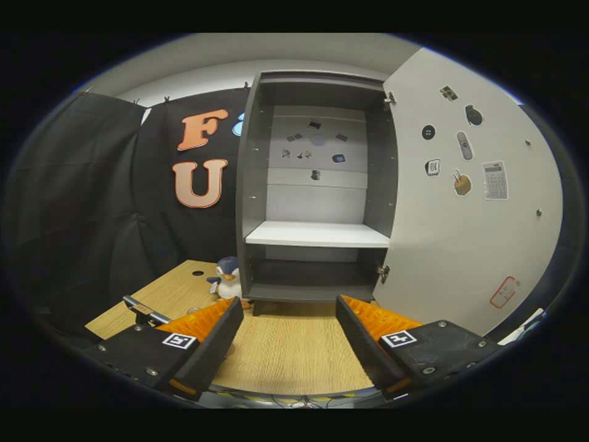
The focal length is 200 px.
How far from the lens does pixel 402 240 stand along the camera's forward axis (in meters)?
0.41

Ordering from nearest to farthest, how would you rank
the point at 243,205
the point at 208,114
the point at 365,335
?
the point at 365,335
the point at 243,205
the point at 208,114

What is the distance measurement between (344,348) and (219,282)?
513 mm

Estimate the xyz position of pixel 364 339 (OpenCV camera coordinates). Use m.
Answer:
(0.037, 0.069, 0.079)

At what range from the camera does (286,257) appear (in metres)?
0.86

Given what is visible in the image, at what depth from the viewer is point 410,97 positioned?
0.958 ft

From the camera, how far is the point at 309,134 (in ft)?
2.32

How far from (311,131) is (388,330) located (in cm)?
78.5

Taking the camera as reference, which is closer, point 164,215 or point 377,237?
point 377,237

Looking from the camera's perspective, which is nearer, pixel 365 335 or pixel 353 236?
pixel 365 335

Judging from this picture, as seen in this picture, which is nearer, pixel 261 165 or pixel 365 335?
pixel 365 335

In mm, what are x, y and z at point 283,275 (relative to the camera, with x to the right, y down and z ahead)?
(-39, 233, 702)

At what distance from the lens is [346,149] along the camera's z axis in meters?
0.71

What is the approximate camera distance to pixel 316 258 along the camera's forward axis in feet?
2.80

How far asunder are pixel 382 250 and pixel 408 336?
0.53 metres

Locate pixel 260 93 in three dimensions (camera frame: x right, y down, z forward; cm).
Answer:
(-9.2, -41.4, 43.8)

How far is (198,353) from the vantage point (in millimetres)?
60

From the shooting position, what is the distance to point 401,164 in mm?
406

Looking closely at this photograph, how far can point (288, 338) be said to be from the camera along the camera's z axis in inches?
18.80

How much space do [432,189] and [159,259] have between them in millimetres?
1255

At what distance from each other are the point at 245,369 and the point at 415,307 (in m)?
0.43

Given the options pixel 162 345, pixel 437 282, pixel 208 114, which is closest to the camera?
pixel 162 345

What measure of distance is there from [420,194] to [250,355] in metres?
0.60
